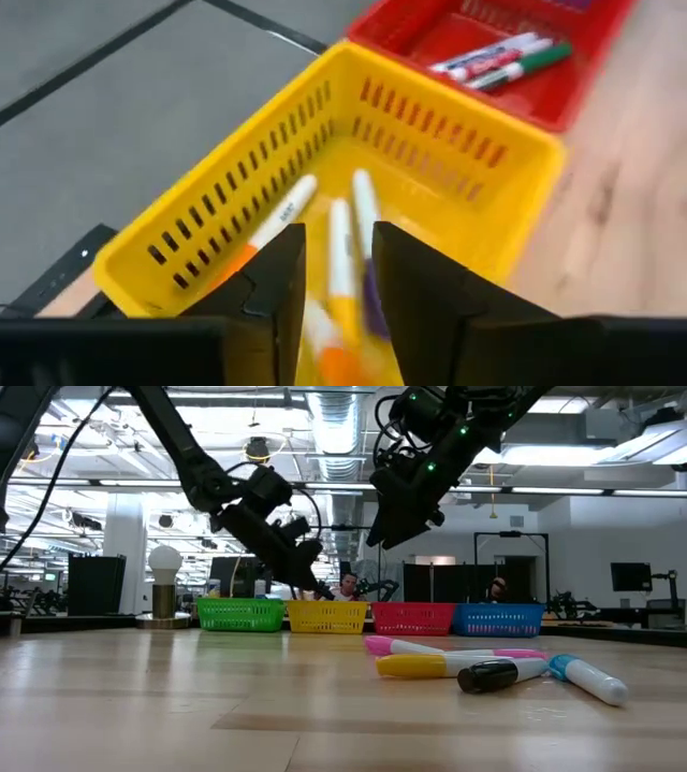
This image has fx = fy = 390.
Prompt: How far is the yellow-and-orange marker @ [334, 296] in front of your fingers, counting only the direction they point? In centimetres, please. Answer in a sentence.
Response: The approach-axis offset between the TCP and the yellow-and-orange marker @ [334, 296] is 4.3 centimeters.

